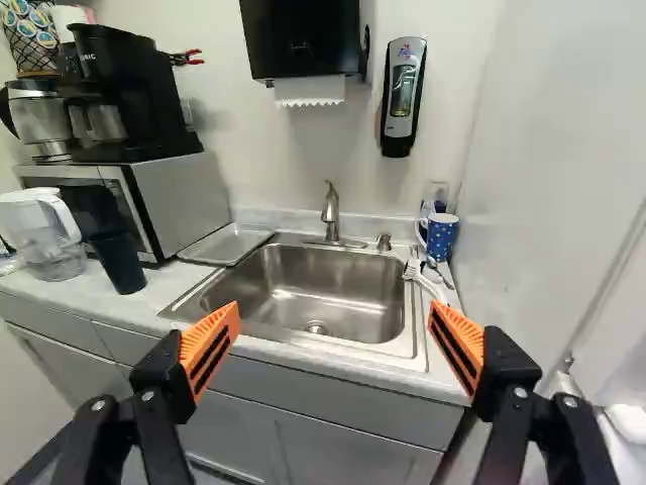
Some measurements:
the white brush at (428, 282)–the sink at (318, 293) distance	0.408 m
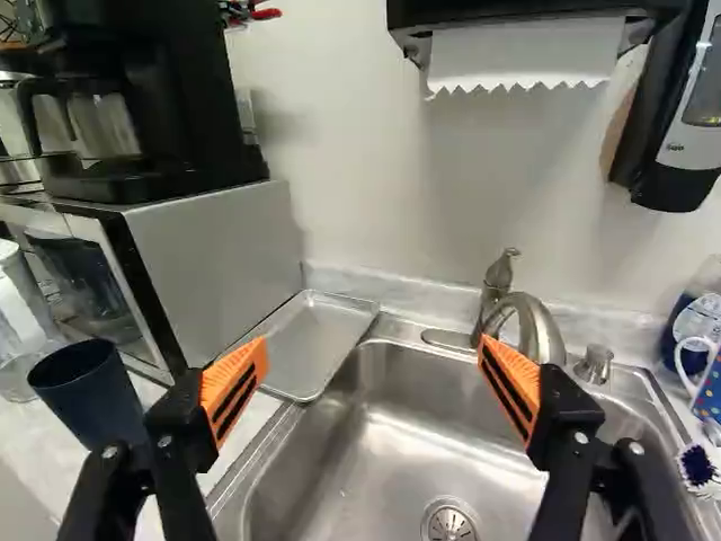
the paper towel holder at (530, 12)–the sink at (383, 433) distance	0.686 m
